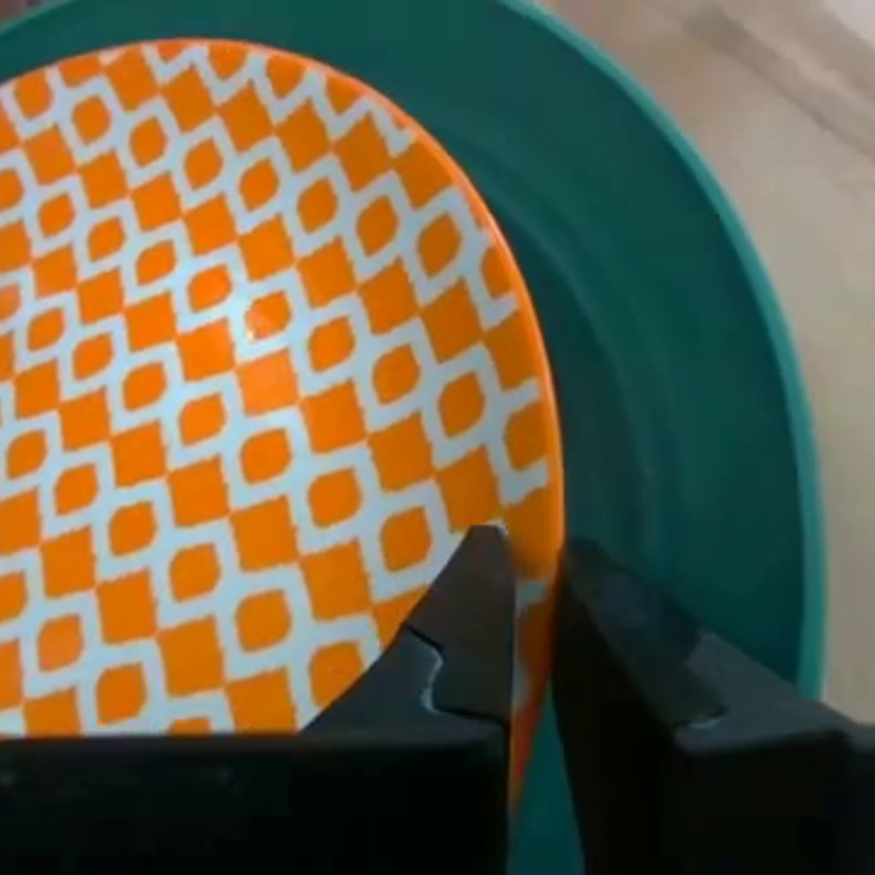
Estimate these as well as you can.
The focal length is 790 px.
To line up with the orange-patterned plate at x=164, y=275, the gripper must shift left.
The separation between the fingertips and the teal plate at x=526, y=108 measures 0.09 meters.
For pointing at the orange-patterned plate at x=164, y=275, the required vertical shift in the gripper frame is up.
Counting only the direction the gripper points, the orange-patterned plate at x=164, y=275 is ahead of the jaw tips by 0.07 meters.
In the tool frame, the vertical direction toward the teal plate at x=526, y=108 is up.
